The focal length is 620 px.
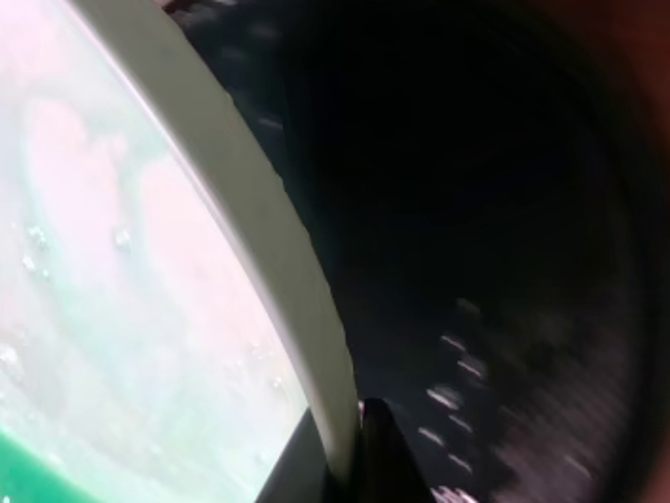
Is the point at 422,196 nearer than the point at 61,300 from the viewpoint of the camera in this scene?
No

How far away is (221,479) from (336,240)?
0.174 m

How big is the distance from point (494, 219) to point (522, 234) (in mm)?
14

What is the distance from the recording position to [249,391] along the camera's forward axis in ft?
0.397

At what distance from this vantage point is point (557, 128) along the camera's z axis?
0.263 meters

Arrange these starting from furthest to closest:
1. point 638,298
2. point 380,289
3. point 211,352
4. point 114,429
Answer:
point 380,289, point 638,298, point 114,429, point 211,352

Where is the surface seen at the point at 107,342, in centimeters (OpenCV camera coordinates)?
(-5.2, 2.1, 14.1)

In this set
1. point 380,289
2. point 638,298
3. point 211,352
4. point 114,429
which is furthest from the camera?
point 380,289

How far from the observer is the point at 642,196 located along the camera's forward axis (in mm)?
244

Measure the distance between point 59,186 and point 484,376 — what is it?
0.680ft

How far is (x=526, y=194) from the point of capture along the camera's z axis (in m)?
0.269

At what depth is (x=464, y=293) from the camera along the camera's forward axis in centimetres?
28.0

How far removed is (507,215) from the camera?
0.895 ft

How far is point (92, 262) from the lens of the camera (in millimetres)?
130

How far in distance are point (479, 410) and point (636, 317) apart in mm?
78

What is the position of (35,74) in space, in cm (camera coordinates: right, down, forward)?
(-5.4, -3.2, 10.9)

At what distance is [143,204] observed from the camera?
4.45 inches

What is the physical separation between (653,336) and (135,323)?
0.677 feet

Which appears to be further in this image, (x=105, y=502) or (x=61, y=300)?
(x=105, y=502)

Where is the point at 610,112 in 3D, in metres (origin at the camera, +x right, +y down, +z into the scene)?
(0.115, -0.058, 0.254)

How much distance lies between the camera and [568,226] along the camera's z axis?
26.2 centimetres

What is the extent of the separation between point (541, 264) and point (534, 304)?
0.058 feet

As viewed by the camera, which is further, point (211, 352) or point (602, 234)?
point (602, 234)
